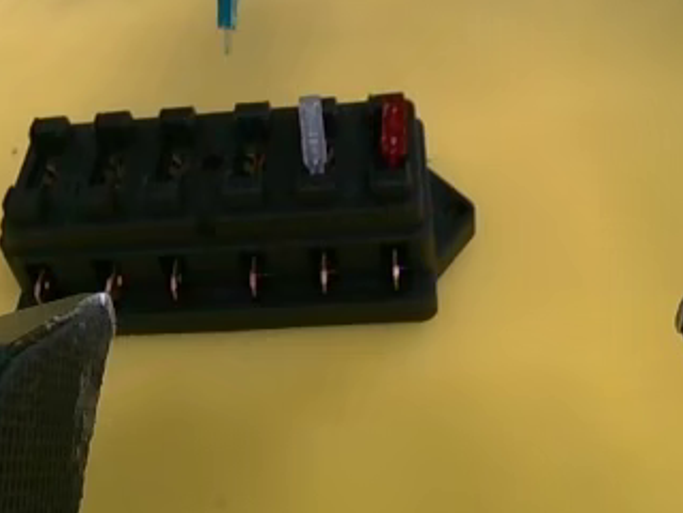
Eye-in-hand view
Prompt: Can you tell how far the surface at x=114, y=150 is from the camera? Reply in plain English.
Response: The surface at x=114, y=150 appears at a camera distance of 7.0 inches.

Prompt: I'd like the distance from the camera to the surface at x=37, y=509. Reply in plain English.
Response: The estimated depth of the surface at x=37, y=509 from the camera is 3.0 inches.

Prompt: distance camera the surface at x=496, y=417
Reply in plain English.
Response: In this image, the depth of the surface at x=496, y=417 is roughly 6.1 inches.

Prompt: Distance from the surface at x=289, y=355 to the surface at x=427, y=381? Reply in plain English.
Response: The Euclidean distance from the surface at x=427, y=381 to the surface at x=289, y=355 measures 1.1 inches.

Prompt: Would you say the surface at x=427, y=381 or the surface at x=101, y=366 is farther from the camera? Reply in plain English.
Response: Seen from the camera, of the surface at x=427, y=381 and the surface at x=101, y=366 the further one is the surface at x=427, y=381.

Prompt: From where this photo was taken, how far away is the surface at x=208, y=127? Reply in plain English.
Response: The distance from the camera to the surface at x=208, y=127 is 7.0 inches.

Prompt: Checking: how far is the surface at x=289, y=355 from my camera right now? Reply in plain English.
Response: From the viewpoint of this photo, the surface at x=289, y=355 is 6.7 inches away.

